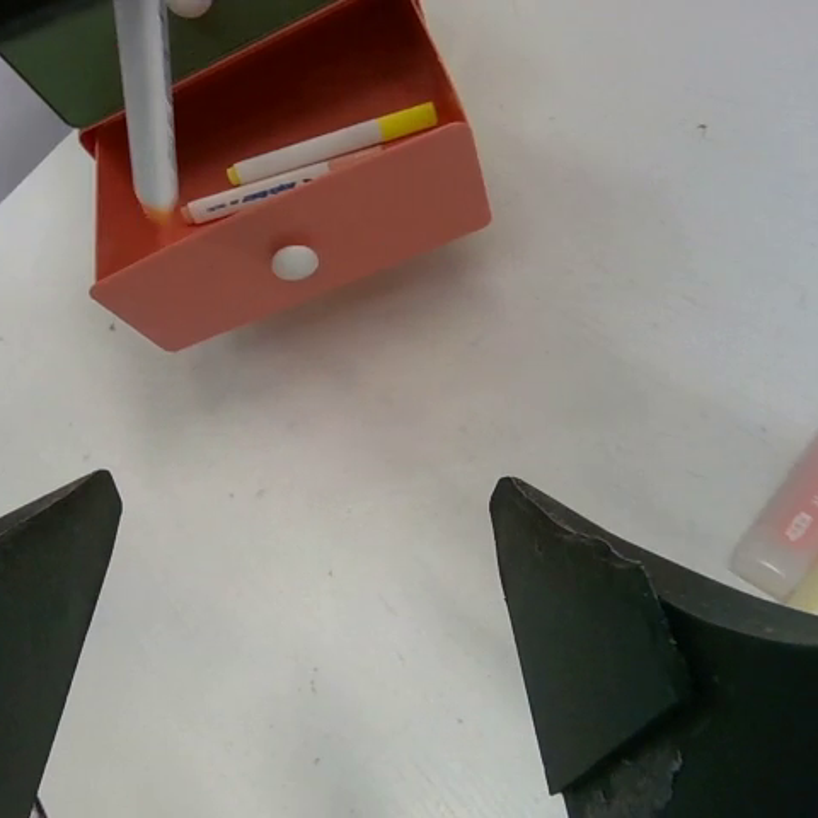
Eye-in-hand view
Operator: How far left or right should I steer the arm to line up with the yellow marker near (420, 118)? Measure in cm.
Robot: Right by 5.1 cm
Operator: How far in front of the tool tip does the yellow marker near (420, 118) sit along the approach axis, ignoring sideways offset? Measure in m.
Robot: 0.258 m
